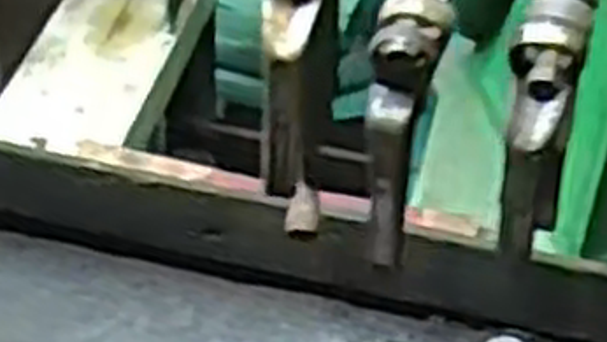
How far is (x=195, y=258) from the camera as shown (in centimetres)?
72.3

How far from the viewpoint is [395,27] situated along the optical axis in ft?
1.386

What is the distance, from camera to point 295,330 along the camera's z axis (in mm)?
699

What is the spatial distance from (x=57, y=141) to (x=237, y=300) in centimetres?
25.6

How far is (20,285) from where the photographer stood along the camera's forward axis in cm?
72.9

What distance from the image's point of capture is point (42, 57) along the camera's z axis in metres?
0.973

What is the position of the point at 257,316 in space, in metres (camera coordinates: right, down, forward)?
(-0.026, 0.080, 0.706)

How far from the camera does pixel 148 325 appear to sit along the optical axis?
2.318 ft

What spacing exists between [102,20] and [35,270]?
1.046 feet

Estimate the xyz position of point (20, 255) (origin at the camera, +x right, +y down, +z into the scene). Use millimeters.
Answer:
(-166, 49, 746)

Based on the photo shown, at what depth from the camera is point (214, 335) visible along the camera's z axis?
70.0 centimetres

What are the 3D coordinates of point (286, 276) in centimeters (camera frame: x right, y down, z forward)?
(-0.9, 5.8, 71.5)

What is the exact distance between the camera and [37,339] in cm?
70.0

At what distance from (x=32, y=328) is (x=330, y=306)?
16.6 centimetres

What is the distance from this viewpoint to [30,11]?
3.513 feet

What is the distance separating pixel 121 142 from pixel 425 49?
514 millimetres
